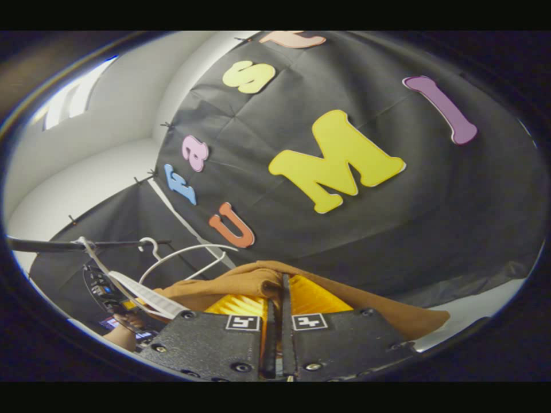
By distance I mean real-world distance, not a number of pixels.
distance pixel (388, 200) to pixel (259, 177) - 48 centimetres
camera-to-pixel (390, 171) distance - 42 centimetres
sensor-to-pixel (247, 181) distance - 71 centimetres
camera depth of pixel (380, 162) - 42 centimetres
pixel (363, 218) camera range - 57 centimetres
measured distance pixel (390, 171) to pixel (323, 96) - 32 centimetres
range to pixel (323, 96) - 38 centimetres
point-to-point distance pixel (363, 218)–pixel (247, 181) - 48 centimetres
